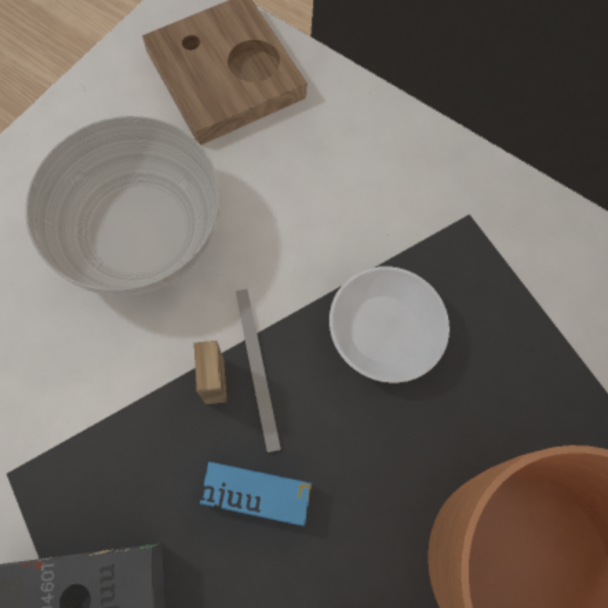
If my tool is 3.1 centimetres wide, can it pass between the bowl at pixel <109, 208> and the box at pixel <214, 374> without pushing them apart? Yes.
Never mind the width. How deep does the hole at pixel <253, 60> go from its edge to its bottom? 1.4 centimetres.
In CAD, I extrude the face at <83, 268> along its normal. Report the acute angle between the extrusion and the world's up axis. 47°.
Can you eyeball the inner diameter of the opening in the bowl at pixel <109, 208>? 13.1 centimetres.
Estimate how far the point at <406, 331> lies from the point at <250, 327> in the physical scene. 11.0 centimetres.
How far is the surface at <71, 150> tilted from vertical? 10°.
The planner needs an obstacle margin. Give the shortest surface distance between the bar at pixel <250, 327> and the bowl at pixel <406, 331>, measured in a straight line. 5.2 centimetres.
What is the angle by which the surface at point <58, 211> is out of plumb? 35°.
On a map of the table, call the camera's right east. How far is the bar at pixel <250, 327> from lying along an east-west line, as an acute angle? 77°.
